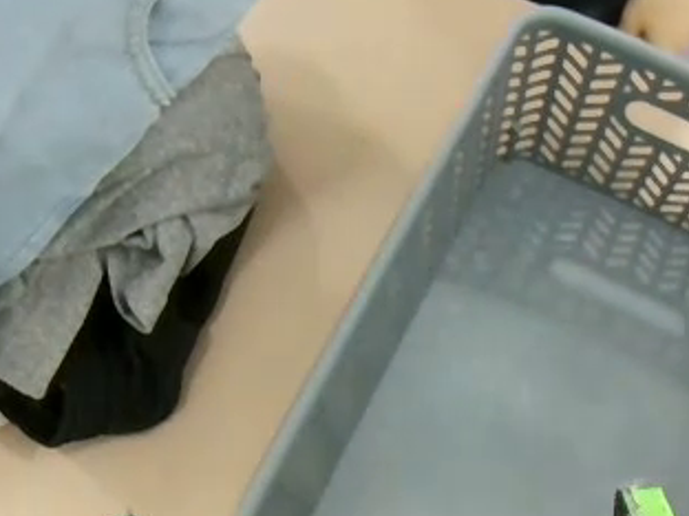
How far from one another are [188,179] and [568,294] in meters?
0.22

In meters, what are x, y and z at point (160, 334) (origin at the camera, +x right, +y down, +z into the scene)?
(-0.094, 0.038, 0.403)

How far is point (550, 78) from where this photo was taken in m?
0.41

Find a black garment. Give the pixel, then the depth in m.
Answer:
(118,382), 0.399 m

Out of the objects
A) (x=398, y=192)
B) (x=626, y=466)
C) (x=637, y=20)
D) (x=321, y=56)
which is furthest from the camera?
(x=637, y=20)

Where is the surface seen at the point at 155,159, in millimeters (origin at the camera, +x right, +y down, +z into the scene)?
(-89, -47, 372)

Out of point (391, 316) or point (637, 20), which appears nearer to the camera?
point (391, 316)

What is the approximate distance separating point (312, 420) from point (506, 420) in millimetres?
142

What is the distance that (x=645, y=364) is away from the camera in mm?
425

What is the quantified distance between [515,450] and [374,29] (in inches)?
11.63

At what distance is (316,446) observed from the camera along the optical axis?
0.34 metres

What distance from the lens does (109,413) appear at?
401 mm

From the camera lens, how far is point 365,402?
1.331 feet

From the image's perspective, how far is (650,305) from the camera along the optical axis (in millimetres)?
440

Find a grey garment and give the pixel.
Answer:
(171, 212)

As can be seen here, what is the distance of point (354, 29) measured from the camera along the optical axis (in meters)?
0.54

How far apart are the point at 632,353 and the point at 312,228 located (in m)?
0.20

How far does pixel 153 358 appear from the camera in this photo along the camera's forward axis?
0.40 m
